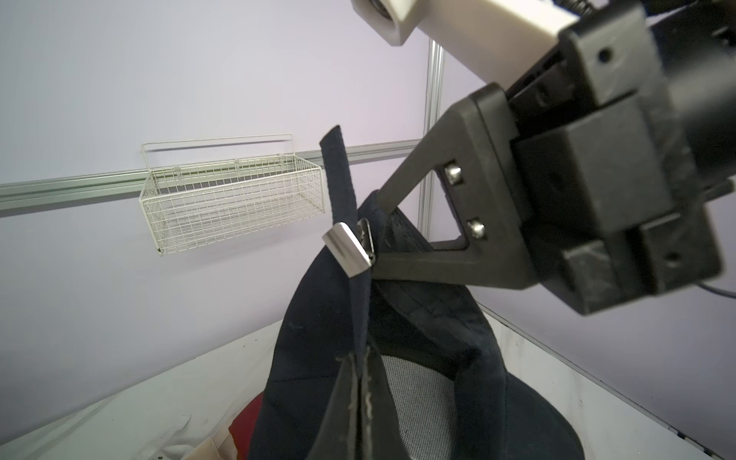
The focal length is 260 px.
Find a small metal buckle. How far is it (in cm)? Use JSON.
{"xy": [354, 253], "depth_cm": 11.0}
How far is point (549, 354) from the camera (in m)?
0.564
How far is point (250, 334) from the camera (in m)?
0.628
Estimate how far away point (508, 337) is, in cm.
60.8
